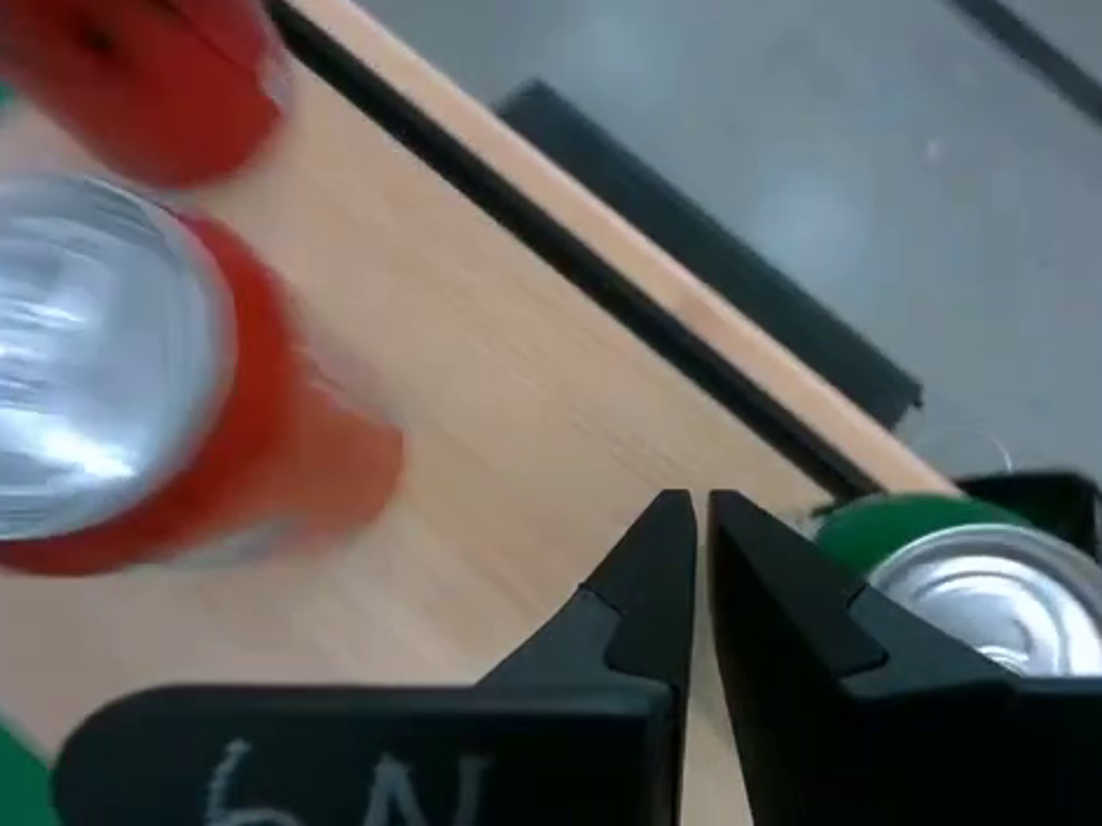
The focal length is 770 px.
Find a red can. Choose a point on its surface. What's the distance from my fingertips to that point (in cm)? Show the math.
Where the fingertips would meet: pixel (714, 531), depth ≈ 10.9 cm
Red can: pixel (139, 427), depth ≈ 10.7 cm
Forward = object depth - fingertip depth = 10.7 - 10.9 = -0.2 cm
Right of the fingertips ≈ -8.1 cm
Down from the fingertips ≈ -1.5 cm
Distance = √(forward² + right² + down²) = √((-0.2)² + (-8.1)² + (-1.5)²) = 8.2 cm
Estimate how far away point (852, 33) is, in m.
1.279
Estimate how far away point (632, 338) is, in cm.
24.0
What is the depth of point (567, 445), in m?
0.233
